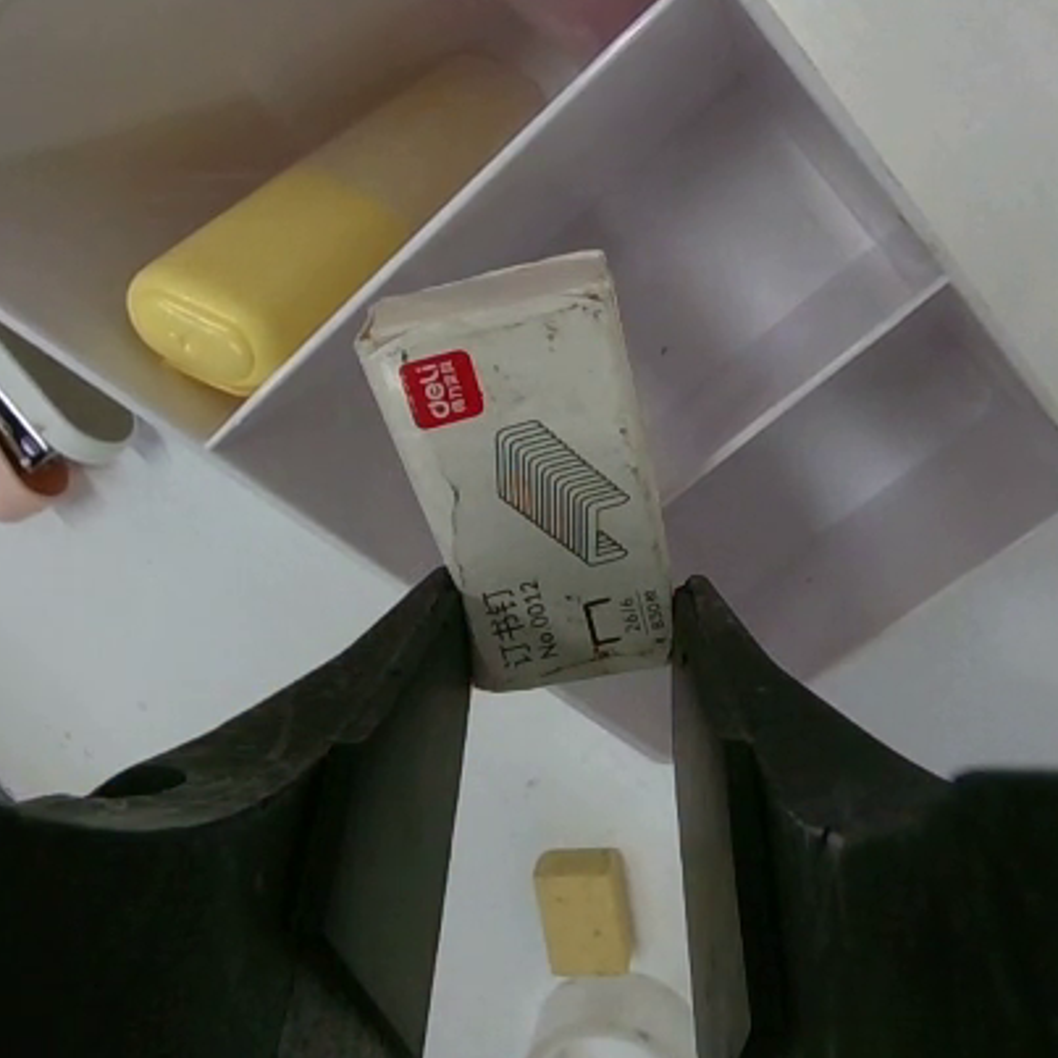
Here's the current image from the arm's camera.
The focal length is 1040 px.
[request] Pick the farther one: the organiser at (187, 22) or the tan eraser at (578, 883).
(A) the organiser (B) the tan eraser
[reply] (B) the tan eraser
